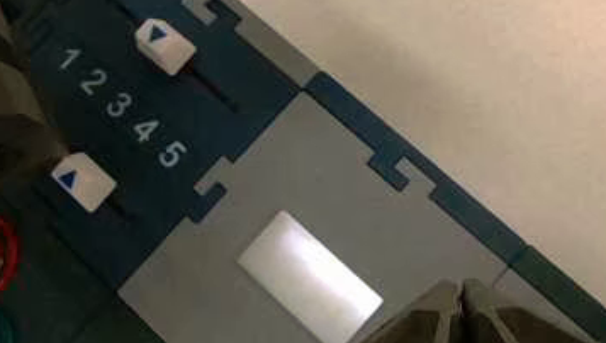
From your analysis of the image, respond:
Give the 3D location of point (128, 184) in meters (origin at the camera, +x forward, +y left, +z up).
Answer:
(0.276, 0.062, -0.005)

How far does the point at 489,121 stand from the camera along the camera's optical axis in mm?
342

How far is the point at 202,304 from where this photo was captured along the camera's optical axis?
259 millimetres

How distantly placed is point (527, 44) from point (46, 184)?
0.223m

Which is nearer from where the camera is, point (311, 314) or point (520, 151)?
point (311, 314)

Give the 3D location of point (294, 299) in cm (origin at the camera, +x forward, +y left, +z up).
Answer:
(25.2, 0.2, -4.4)

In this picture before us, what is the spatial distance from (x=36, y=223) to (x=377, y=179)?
0.126m

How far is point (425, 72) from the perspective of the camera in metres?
0.355

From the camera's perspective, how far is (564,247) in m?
0.321

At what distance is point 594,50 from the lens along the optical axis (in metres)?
0.337

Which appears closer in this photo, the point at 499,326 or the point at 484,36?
the point at 499,326

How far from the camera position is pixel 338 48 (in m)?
0.367

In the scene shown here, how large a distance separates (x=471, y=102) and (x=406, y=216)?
117mm

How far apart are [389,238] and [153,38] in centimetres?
11.1

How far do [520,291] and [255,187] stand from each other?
0.100 m

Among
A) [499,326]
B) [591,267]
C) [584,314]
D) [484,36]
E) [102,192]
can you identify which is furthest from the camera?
[484,36]

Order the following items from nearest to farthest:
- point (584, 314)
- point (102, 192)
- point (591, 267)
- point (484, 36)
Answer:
1. point (584, 314)
2. point (102, 192)
3. point (591, 267)
4. point (484, 36)

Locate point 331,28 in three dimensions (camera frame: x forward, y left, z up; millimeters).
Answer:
(370, -16, 73)

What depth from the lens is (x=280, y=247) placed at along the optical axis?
10.15 inches

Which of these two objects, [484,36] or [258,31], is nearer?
[258,31]

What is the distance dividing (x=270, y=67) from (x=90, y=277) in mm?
99

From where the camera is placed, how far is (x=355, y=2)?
0.371m

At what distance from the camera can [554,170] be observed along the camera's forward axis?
1.080 ft
